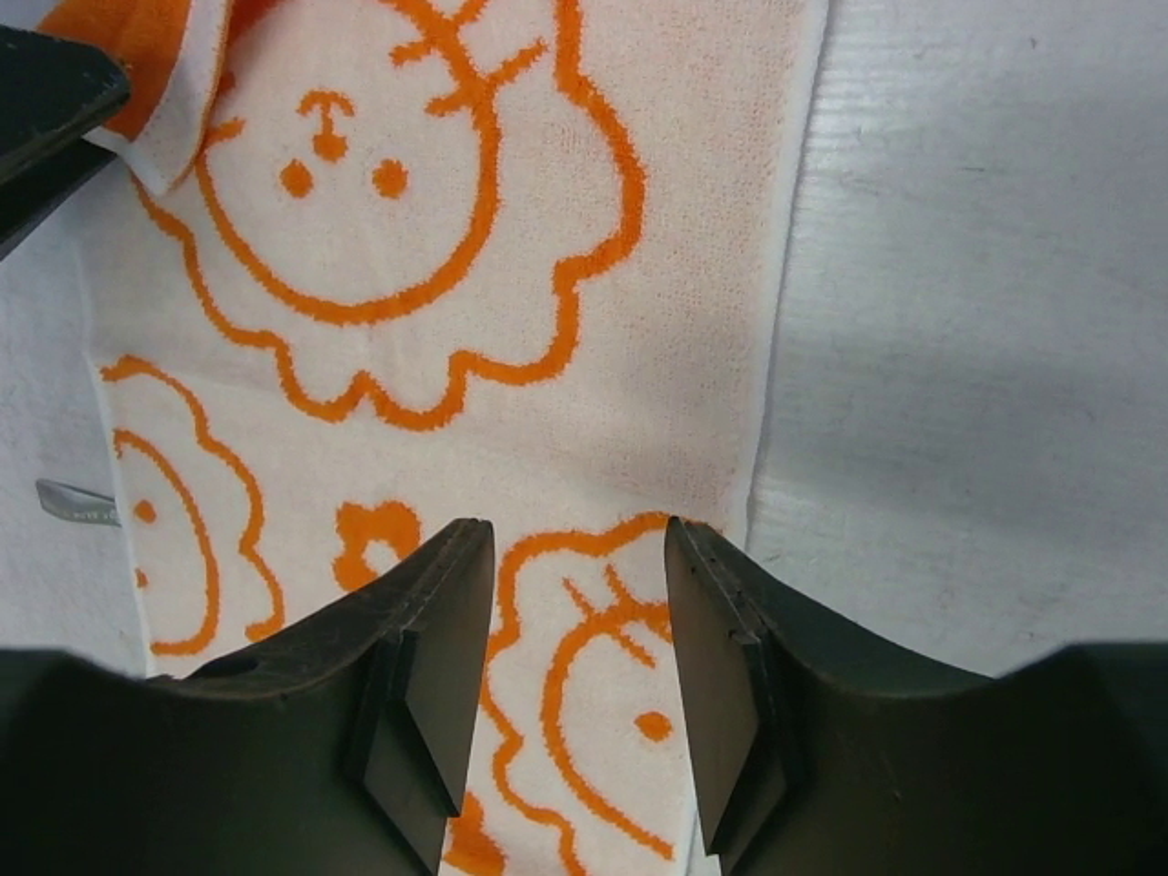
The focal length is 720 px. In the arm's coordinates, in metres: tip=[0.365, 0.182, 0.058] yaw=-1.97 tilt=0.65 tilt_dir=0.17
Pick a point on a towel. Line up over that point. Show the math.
Towel: at (451, 269)
Spot straight below the gripper: (642, 445)
Gap right in the picture: about -0.057 m
Gap up in the picture: about 0.044 m
Picture right, in the arm's axes = (cos(yaw), sin(yaw)) = (cos(-1.97), sin(-1.97)) = (-0.389, -0.921)
Picture up, in the arm's axes = (-sin(yaw), cos(yaw)) = (0.921, -0.389)
Move = gap right * picture right + gap up * picture up = -0.057 * (-0.389, -0.921) + 0.044 * (0.921, -0.389) = (0.063, 0.035) m
Goal = tip + move = (0.365, 0.182) + (0.063, 0.035) = (0.428, 0.217) m
Length of the move = sqrt(0.063^2 + 0.035^2) = 0.072 m
Lined up to begin with (within 0.02 m)? 0.072 >= 0.02, so no
